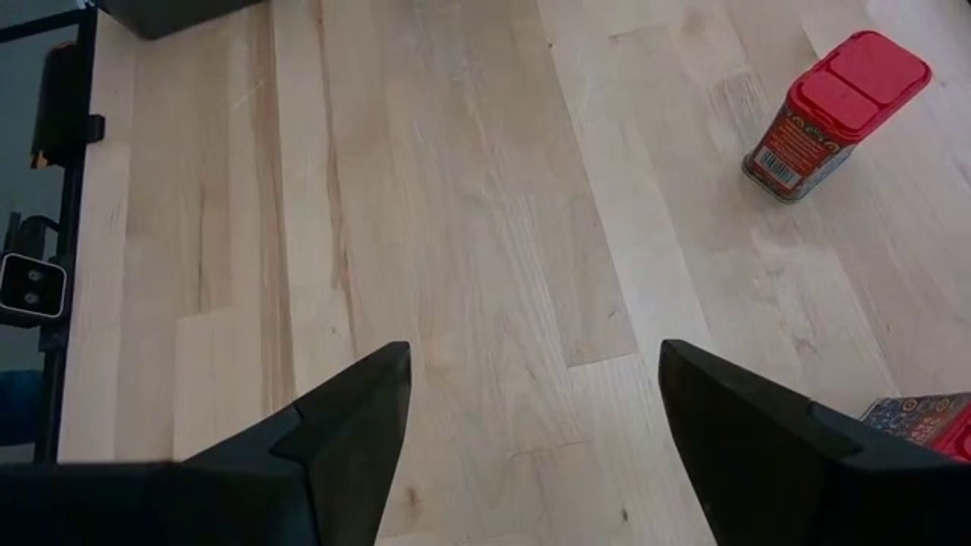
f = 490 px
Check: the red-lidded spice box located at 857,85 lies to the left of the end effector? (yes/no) no
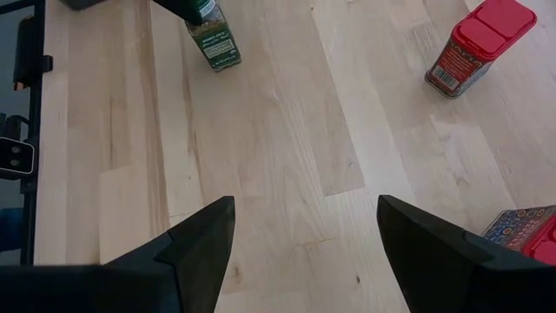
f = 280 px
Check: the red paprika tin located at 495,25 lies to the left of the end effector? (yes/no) no
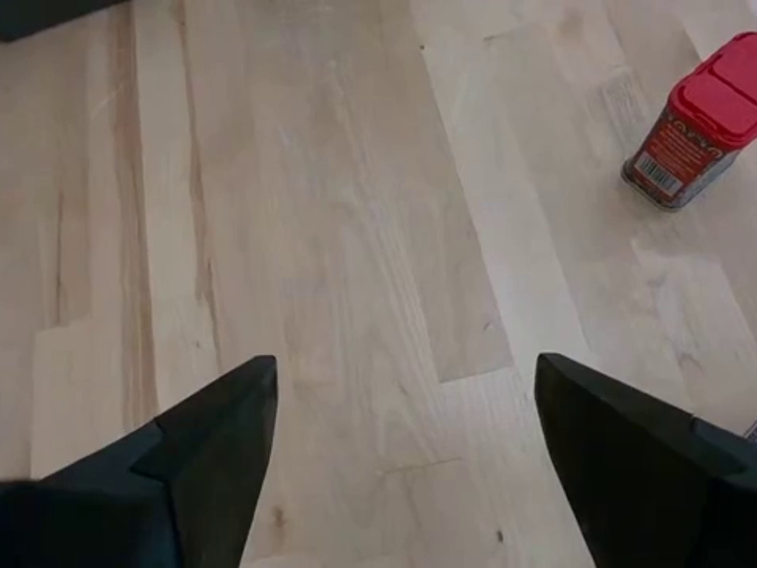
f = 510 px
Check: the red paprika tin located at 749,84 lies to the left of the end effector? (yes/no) no
